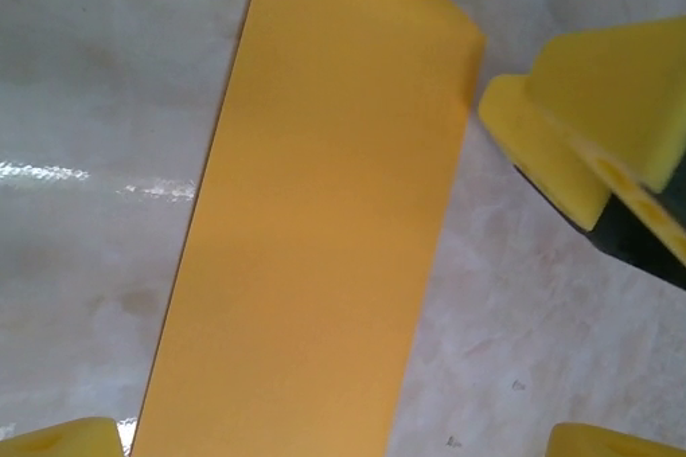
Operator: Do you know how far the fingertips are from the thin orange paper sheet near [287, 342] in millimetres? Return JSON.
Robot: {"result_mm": 79}
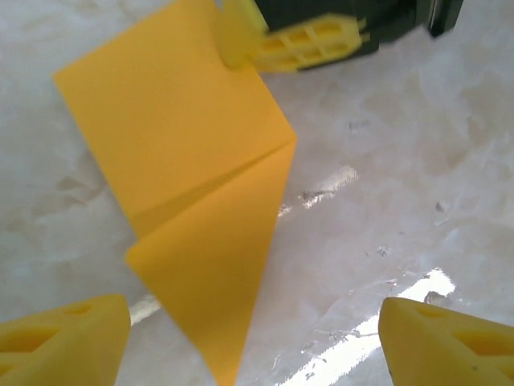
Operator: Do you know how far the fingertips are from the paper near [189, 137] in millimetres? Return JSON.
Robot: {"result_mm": 97}
